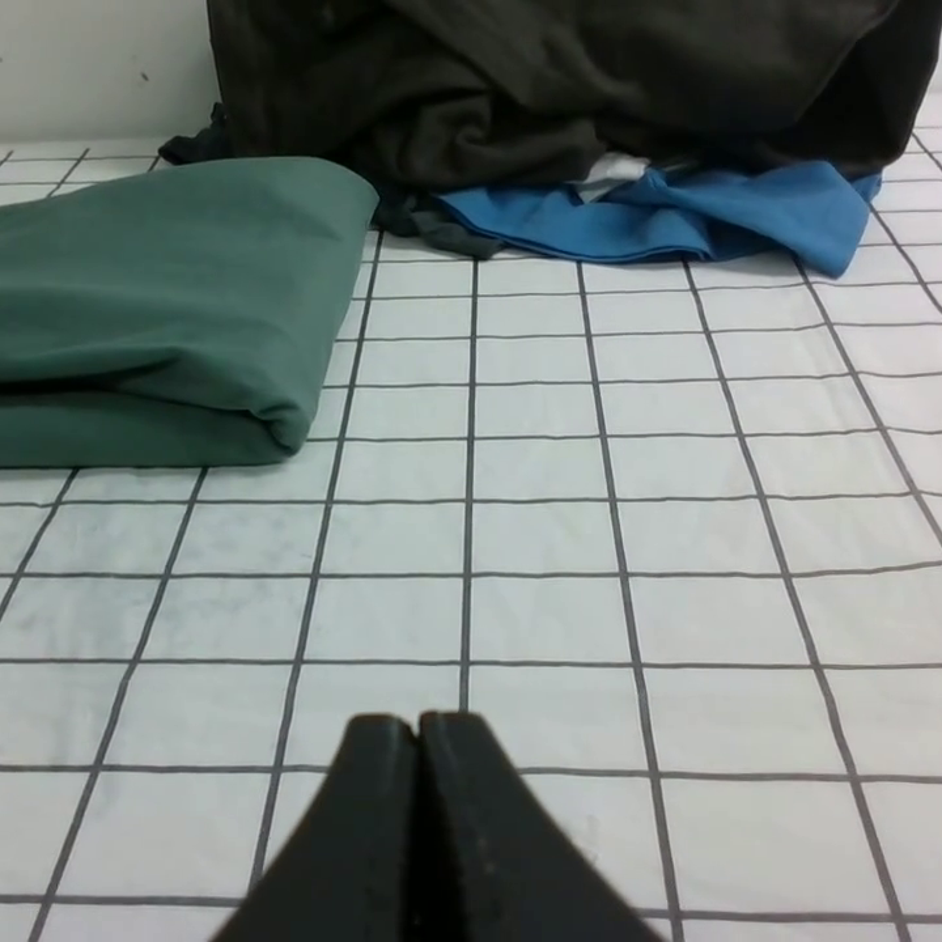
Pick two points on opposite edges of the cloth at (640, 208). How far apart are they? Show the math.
Actual span ≈ 19.4 cm
Edge pixels: (441, 197), (867, 221)
Span in pixels = sqrt((867 - 441)^2 + (221 - 197)^2) = 427 px
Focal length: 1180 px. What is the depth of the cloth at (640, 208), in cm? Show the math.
Distance = focal length * actual span / span in pixels = 1180 * 19.4 / 427 = 53.6 cm
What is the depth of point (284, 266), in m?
0.488
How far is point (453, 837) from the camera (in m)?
0.090
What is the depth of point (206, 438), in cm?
43.1
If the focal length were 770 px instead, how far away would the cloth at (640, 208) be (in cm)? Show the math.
Distance = focal length * actual span / span in pixels = 770 * 19.4 / 427 = 35.0 cm
